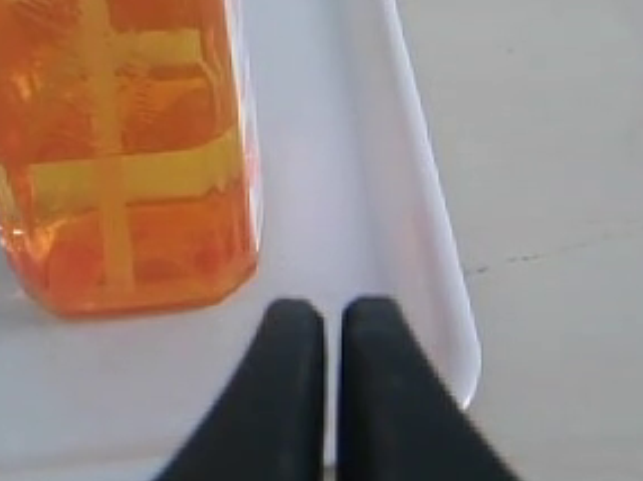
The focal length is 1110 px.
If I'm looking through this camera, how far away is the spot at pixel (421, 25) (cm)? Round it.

45 cm

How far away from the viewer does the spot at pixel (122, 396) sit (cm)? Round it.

32 cm

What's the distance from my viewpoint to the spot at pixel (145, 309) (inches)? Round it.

13 in

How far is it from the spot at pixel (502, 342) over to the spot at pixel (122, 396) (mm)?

109 mm

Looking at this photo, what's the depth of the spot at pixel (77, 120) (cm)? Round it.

29 cm

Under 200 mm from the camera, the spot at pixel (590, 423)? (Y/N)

N

